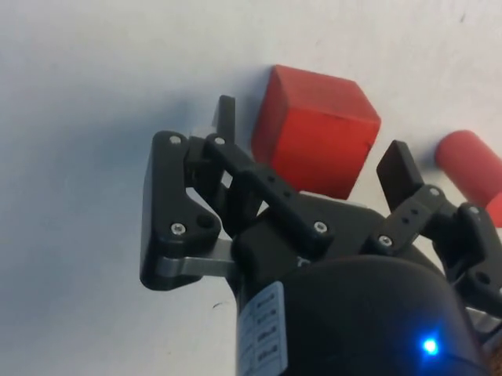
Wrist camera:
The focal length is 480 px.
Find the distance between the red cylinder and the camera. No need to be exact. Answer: Close to 11 inches.
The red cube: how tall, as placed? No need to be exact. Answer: Its top is 2 inches up.
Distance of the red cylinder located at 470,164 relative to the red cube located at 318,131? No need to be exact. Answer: Best guess: 4 inches.
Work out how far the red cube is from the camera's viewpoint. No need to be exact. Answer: Depth: 9 inches.
